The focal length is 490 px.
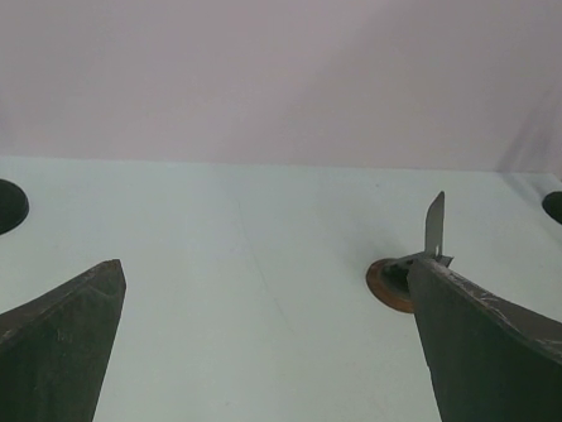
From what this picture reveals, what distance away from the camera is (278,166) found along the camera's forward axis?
0.827m

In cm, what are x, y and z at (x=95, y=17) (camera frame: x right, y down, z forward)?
(-23.9, -25.0, 62.4)

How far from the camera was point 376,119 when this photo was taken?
82.3 cm

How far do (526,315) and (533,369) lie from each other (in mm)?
21

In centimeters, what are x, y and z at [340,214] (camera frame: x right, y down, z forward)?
(8.9, 0.5, 75.0)

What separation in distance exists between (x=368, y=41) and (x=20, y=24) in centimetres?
47.6

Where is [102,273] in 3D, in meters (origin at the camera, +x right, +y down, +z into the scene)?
(-0.049, 0.017, 0.135)

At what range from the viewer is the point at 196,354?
50.0 cm

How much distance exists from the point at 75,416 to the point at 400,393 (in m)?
0.452

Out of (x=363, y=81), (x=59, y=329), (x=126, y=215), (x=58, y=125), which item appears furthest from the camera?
(x=363, y=81)

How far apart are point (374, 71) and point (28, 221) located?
539 mm

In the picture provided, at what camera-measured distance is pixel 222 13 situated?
659 millimetres

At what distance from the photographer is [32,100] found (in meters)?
0.668

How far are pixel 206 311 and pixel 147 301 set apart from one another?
66 mm

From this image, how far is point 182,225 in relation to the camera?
0.658m

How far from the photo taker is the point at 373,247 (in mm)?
698

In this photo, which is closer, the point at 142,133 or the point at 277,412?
the point at 277,412

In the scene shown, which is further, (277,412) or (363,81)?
(363,81)

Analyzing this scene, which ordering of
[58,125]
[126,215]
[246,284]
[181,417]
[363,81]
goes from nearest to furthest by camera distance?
[181,417] < [246,284] < [126,215] < [58,125] < [363,81]

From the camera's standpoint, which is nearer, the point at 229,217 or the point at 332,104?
the point at 229,217

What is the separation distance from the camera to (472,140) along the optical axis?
0.901 m

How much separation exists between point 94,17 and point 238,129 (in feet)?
0.848

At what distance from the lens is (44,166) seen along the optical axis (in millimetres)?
703
